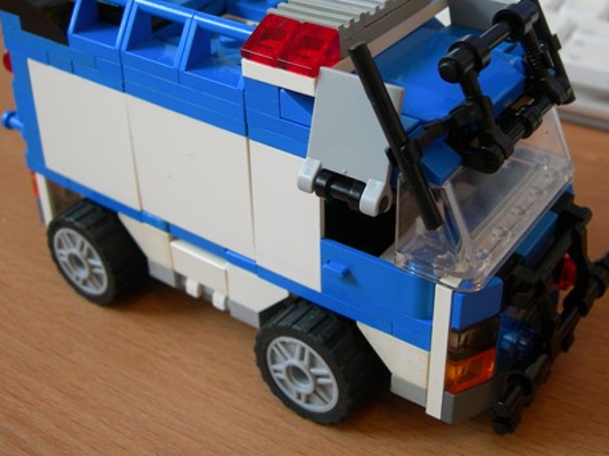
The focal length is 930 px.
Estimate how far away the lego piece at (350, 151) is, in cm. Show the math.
Opposite edges: (355, 73), (355, 207)
True size ≈ 2.2 cm
Size in the image = 207 - 73 = 134 px
Depth = focal length · true size / size in the image = 930 · 2.2 / 134 = 15.3 cm
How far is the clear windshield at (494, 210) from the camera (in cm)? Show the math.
Opposite edges: (394, 252), (573, 173)
True size ≈ 3.6 cm
Size in the image = √((573 - 394)² + (252 - 173)²) = 196 px
Depth = focal length · true size / size in the image = 930 · 3.6 / 196 = 17.1 cm
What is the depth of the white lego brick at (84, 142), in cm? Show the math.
Opposite edges: (28, 59), (139, 208)
True size ≈ 4.1 cm
Size in the image = √((139 - 28)² + (208 - 59)²) = 186 px
Depth = focal length · true size / size in the image = 930 · 4.1 / 186 = 20.5 cm
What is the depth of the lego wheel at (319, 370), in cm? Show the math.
Opposite edges: (272, 314), (358, 407)
True size ≈ 2.6 cm
Size in the image = √((358 - 272)² + (407 - 314)²) = 127 px
Depth = focal length · true size / size in the image = 930 · 2.6 / 127 = 19.0 cm
